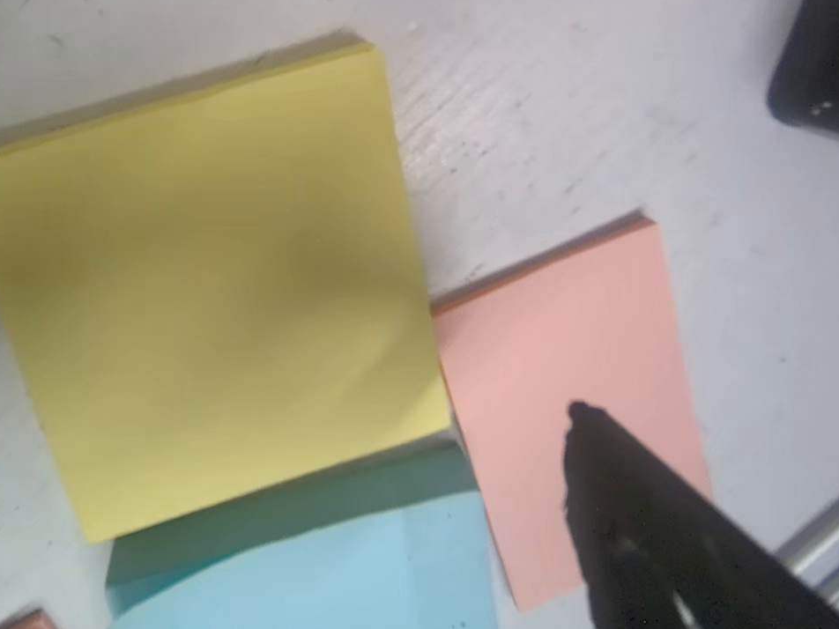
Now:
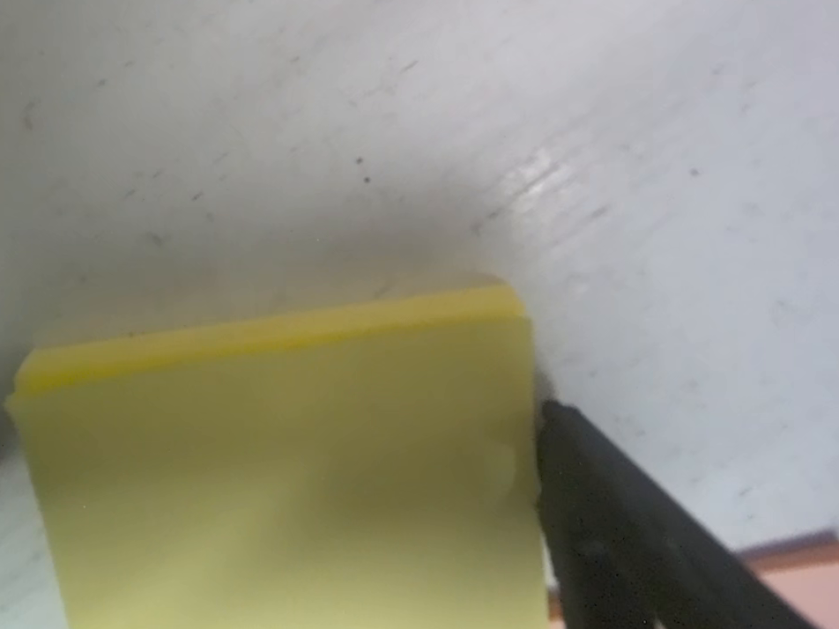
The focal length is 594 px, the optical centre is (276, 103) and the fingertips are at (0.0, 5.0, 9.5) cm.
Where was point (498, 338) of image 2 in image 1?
[362, 71]
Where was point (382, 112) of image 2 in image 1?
out of view
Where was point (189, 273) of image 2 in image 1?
[90, 68]
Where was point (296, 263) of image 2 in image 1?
[184, 42]
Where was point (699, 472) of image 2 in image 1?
[533, 178]
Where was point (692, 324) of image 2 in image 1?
[510, 54]
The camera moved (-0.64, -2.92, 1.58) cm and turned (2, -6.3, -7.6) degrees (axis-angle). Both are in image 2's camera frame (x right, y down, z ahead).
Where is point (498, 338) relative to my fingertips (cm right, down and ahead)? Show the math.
In image 1: (362, 71)
Lens distortion: small
Corrected for the turn = (362, 71) rotated by (-2, 6.3, 7.6) degrees = (432, 108)
Parallax in y = 108 - 338 = -230 px
Pixels from centre = 108 - 103 = 5 px
Depth = (focal length · move down - pixels from centre · move ahead) / parallax = (594 · (-2.92) - 5 · 1.58) / (-230) = (-1734.48 - 7.9) / (-230) = -1742.38 / (-230) = 7.6 cm
Right of the camera ≈ 2.8 cm
Down from the camera ≈ 2.8 cm
Offset = (right, down, depth) - fingertips = (2.8, 2.8, 7.6) - (0.0, 5.0, 9.5) = (2.8, -2.2, -1.9) cm
Between the fingers? no
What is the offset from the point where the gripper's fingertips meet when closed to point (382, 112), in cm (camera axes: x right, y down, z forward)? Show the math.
In image 1: out of view, so can't triangulate
Depth ≈ 8.4 cm
Right of the camera = (x - centre x) · depth / focal length = (382 - 276) · 8.4 / 594 = 1.5 cm
Down from the camera = (y - centre y) · depth / focal length = (112 - 103) · 8.4 / 594 = 0.1 cm
Offset = (right, down, depth) - fingertips = (1.5, 0.1, 8.4) - (0.0, 5.0, 9.5) = (1.5, -4.9, -1.1) cm
Between the fingers? no
